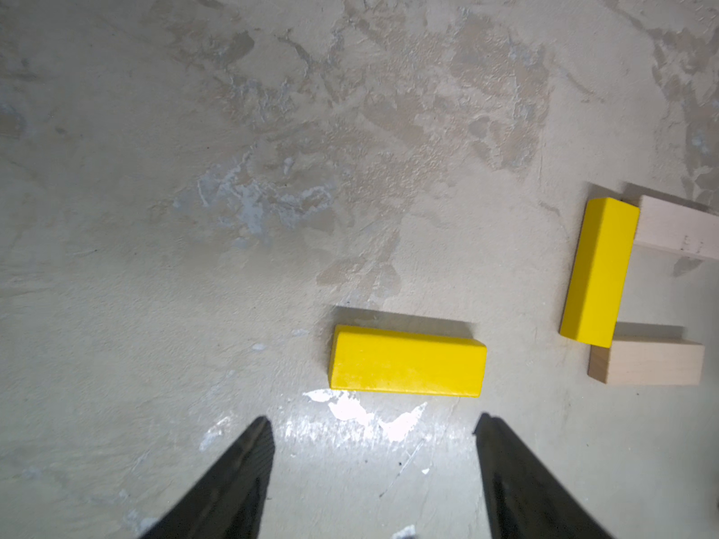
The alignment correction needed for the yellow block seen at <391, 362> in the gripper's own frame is 0.1 in right and 1.3 in down.
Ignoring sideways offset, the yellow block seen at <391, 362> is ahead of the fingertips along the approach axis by 2.5 in.
